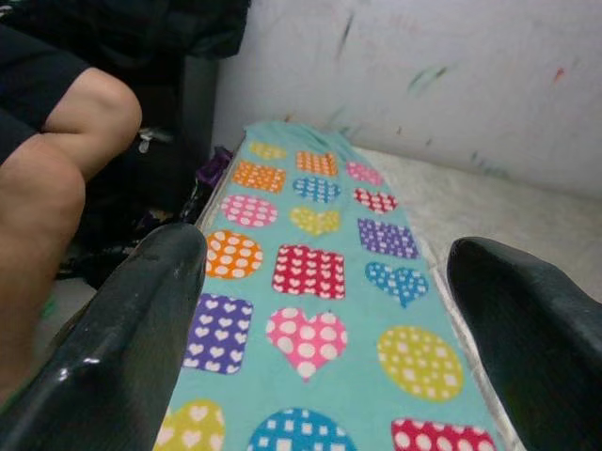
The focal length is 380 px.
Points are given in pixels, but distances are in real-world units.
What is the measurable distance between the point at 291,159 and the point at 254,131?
200 millimetres

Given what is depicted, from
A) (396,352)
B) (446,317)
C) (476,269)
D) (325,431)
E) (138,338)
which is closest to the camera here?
(138,338)

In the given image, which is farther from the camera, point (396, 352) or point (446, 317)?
point (446, 317)

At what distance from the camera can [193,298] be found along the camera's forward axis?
8.9 cm

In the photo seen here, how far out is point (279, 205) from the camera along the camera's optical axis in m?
0.899

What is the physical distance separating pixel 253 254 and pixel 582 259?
2.939ft

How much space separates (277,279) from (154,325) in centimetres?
62.2

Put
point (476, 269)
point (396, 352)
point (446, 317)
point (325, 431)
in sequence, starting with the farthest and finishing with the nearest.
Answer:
1. point (446, 317)
2. point (396, 352)
3. point (325, 431)
4. point (476, 269)

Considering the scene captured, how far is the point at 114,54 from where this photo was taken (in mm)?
930

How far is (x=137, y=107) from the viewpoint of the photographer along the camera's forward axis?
0.784 metres

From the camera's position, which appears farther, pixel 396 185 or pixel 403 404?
pixel 396 185

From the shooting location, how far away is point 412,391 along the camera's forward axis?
540 mm

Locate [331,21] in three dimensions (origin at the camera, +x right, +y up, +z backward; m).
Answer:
(0.086, 0.671, -1.249)

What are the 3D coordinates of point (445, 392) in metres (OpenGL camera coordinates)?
(0.202, -0.241, -0.550)

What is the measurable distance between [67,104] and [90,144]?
0.083m

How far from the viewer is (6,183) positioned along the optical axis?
53.8 cm

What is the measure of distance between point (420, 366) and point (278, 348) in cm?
21.9

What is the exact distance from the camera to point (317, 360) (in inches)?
21.73

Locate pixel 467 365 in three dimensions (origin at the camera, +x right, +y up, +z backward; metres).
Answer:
(0.259, -0.222, -0.606)

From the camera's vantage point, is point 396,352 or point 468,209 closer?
point 396,352

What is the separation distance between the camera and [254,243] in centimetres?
75.6

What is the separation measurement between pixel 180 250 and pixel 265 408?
1.481ft

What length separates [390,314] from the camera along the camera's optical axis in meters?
0.669
